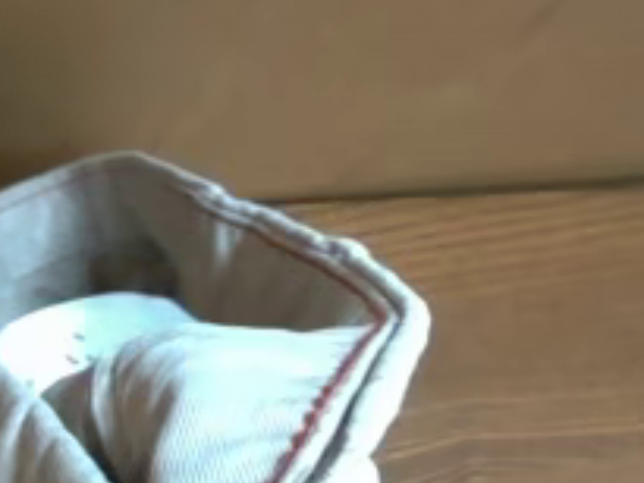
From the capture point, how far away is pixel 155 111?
0.452 meters

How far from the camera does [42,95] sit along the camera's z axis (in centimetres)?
41.4

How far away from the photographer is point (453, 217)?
0.663 metres

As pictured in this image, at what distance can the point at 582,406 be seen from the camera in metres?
0.635

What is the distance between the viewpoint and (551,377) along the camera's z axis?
0.635 metres

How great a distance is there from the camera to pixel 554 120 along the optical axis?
1.914ft

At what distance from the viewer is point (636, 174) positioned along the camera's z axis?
72.8cm

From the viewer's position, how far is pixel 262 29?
409mm

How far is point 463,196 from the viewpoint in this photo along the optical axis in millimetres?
675
